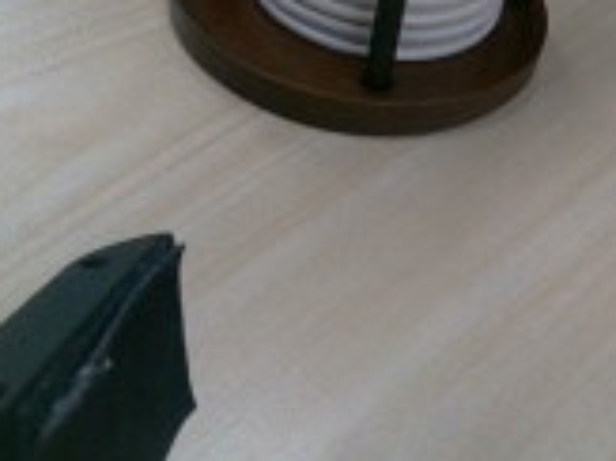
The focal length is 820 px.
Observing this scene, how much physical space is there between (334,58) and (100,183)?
6.5 centimetres

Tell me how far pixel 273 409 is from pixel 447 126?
92 millimetres

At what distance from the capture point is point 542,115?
0.222 metres

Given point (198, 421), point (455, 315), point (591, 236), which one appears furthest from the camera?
point (591, 236)

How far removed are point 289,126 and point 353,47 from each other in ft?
0.085

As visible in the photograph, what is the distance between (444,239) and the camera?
18.6 cm

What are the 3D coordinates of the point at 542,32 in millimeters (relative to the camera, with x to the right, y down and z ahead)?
(67, -57, 227)

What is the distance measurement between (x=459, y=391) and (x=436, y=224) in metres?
0.044

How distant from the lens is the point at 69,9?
227 mm

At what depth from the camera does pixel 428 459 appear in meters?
0.150

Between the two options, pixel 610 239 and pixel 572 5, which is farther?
pixel 572 5

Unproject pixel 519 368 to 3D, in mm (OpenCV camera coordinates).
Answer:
(44, 28, 166)

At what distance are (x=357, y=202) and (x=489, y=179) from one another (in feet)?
0.117

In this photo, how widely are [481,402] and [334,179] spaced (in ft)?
0.212

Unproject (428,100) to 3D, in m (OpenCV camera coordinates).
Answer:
(0.030, -0.032, 0.202)

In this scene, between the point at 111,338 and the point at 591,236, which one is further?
the point at 591,236

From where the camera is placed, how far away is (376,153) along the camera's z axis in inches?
8.00

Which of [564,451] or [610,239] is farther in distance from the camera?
[610,239]

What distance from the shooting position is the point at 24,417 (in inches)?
2.61

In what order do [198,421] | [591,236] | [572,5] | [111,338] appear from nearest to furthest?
[111,338] < [198,421] < [591,236] < [572,5]

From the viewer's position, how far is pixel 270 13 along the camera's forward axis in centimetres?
21.6

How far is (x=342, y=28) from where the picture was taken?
204 mm

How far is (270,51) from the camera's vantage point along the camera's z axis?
20.8 cm
